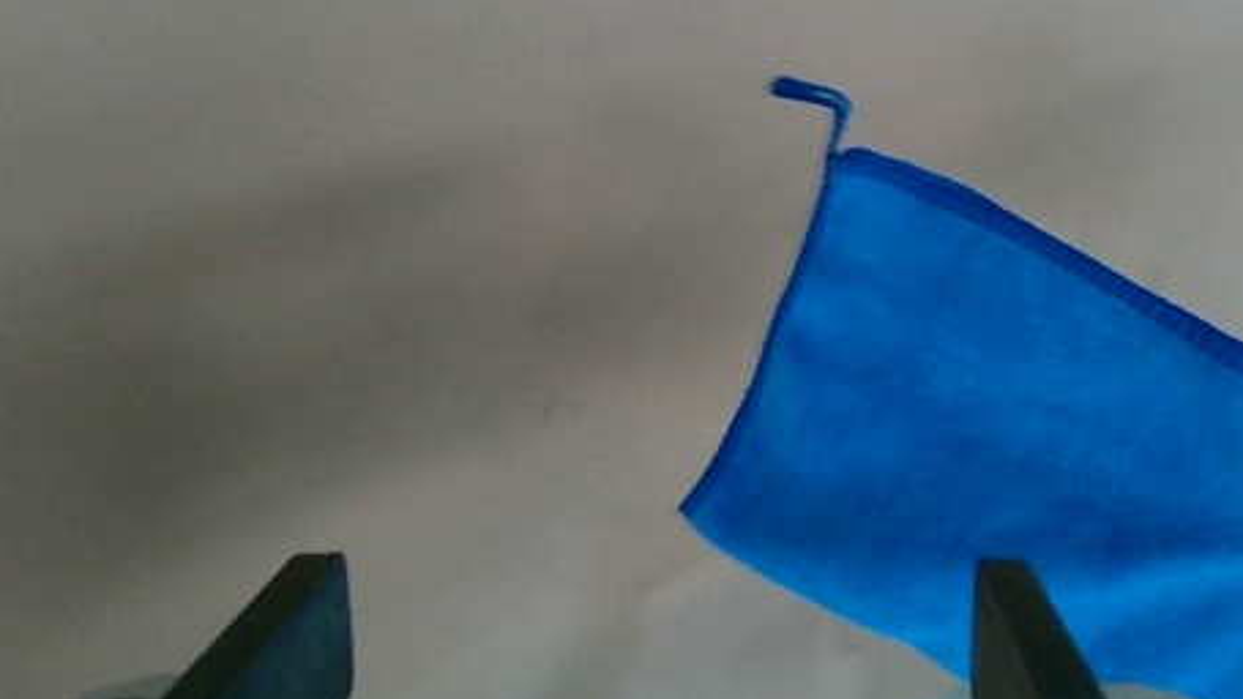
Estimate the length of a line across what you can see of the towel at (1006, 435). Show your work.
True span ≈ 13.3 cm
Edge pixels: (904, 640), (1095, 259)
Apparent span = sqrt((1095 - 904)^2 + (640 - 259)^2) = 426 px
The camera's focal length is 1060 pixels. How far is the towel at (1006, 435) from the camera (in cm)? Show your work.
Depth = focal length * true span / apparent span = 1060 * 13.3 / 426 = 33.1 cm
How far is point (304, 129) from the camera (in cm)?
51.9
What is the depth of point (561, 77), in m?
0.609
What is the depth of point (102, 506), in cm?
49.8
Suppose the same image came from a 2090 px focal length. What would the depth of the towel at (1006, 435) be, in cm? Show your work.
Depth = focal length * true span / apparent span = 2090 * 13.3 / 426 = 65.3 cm
